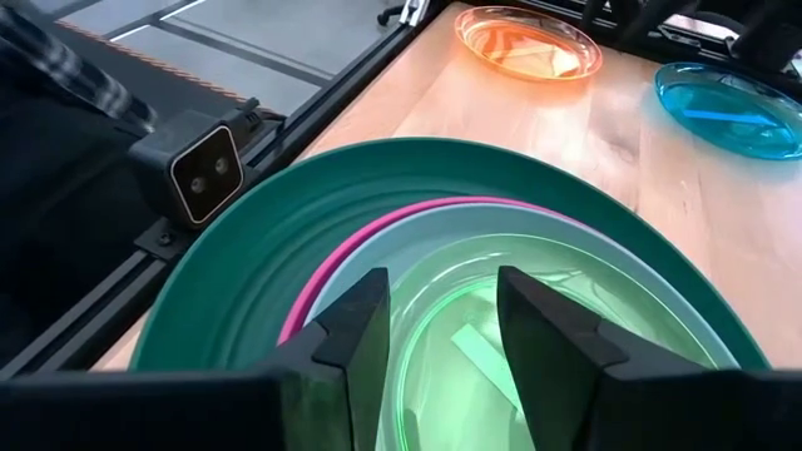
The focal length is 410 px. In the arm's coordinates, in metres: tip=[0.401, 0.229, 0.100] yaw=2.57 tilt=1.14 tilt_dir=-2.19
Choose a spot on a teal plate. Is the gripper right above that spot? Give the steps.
Teal plate: at (248, 263)
Going straight down, the gripper lands at: (411, 396)
Error right in the picture ≈ -0.074 m
Error up in the picture ≈ 0.052 m
Picture right, in the arm's axes = (cos(yaw), sin(yaw)) = (cos(2.57), sin(2.57)) = (-0.841, 0.541)
Picture up, in the arm's axes = (-sin(yaw), cos(yaw)) = (-0.541, -0.841)
Move = error right × picture right + error up × picture up = -0.074 × (-0.841, 0.541) + 0.052 × (-0.541, -0.841) = (0.034, -0.084) m
Target = tip + move = (0.401, 0.229) + (0.034, -0.084) = (0.435, 0.145) m
Distance to move = √(0.034² + (-0.084)²) = 0.091 m
Lined up (within 0.02 m)? 0.091 ≥ 0.02, so no
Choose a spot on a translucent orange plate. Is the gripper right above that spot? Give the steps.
Translucent orange plate: at (530, 44)
Going straight down, the gripper lands at: (411, 396)
Error right in the picture ≈ 0.134 m
Error up in the picture ≈ 0.386 m
Picture right, in the arm's axes = (cos(yaw), sin(yaw)) = (cos(2.57), sin(2.57)) = (-0.841, 0.541)
Picture up, in the arm's axes = (-sin(yaw), cos(yaw)) = (-0.541, -0.841)
Move = error right × picture right + error up × picture up = 0.134 × (-0.841, 0.541) + 0.386 × (-0.541, -0.841) = (-0.322, -0.252) m
Target = tip + move = (0.401, 0.229) + (-0.322, -0.252) = (0.079, -0.023) m
Distance to move = √((-0.322)² + (-0.252)²) = 0.409 m
Lined up (within 0.02 m)? 0.409 ≥ 0.02, so no
